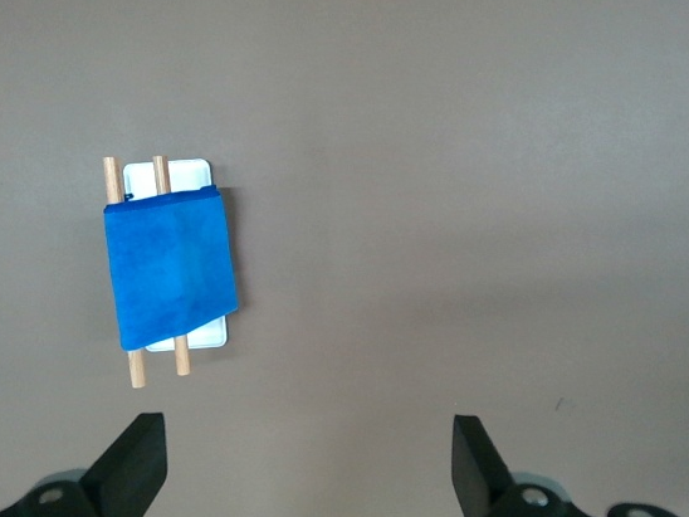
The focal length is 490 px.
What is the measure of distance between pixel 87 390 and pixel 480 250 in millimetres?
551

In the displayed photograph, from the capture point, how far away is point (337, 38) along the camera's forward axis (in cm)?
60.5

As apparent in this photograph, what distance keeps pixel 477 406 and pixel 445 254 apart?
0.22 metres

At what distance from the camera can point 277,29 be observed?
0.60 metres

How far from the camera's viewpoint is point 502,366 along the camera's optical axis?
0.66 meters

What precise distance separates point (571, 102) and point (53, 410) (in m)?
0.79

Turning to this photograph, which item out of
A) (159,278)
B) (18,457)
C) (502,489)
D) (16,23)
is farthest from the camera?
(18,457)

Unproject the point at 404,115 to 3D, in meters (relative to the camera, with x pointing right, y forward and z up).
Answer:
(0.076, 0.619, 0.182)

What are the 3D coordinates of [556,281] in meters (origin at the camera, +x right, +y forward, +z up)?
(0.284, 0.654, -0.030)

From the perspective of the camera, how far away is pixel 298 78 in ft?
1.99

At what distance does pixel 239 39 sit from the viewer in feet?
1.96

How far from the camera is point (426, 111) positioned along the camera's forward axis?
62.0 cm

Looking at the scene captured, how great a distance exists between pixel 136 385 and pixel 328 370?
0.24 meters

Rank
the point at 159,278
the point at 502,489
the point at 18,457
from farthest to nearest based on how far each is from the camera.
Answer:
the point at 18,457 → the point at 159,278 → the point at 502,489

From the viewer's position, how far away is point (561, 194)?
0.64m

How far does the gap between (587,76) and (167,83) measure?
0.53 m

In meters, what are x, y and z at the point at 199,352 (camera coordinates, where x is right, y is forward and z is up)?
(-0.192, 0.639, -0.124)

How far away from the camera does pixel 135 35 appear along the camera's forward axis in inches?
23.27

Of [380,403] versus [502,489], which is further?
[380,403]

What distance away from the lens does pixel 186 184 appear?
1.974 ft

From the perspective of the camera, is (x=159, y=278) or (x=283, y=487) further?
(x=283, y=487)

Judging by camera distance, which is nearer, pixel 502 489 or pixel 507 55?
pixel 502 489

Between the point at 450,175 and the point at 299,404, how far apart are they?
1.189 ft
